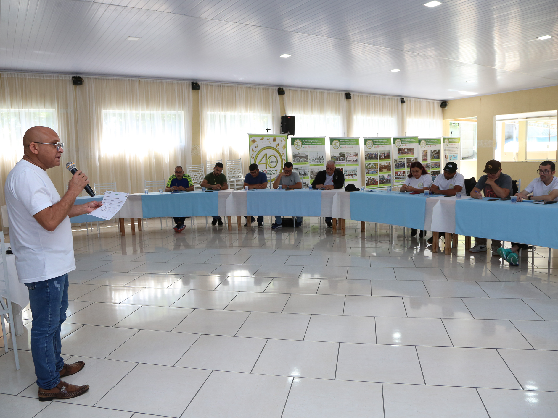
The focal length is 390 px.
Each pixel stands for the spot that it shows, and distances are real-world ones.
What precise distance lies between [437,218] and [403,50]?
11.6ft

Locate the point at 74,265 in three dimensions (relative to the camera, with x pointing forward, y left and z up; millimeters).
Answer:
(2106, 1116, -310)

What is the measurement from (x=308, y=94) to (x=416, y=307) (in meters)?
8.46

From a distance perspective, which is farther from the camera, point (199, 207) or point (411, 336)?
point (199, 207)

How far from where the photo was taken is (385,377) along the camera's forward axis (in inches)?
89.4

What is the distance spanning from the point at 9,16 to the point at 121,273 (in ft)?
11.2

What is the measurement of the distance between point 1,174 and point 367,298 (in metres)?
7.50

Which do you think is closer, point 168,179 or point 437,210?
point 437,210

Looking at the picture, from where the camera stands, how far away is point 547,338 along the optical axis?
2.70 metres

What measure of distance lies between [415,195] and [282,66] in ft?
13.6

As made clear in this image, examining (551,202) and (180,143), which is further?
(180,143)

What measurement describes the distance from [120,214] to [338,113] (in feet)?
23.1

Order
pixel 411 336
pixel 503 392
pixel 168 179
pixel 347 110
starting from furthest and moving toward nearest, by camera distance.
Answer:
pixel 347 110, pixel 168 179, pixel 411 336, pixel 503 392

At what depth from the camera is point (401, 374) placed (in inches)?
90.1

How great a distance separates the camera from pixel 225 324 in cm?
307

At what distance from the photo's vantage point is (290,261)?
4915 millimetres

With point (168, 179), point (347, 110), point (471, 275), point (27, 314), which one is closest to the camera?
point (27, 314)

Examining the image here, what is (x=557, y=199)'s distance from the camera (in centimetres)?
444

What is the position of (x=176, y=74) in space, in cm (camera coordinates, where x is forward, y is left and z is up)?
(844, 223, 292)

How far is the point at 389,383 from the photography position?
221 cm

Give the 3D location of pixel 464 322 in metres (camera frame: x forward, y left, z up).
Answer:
(2.95, -1.38, -0.85)

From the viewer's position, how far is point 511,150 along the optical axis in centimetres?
1254

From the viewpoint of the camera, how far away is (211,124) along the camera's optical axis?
948 centimetres
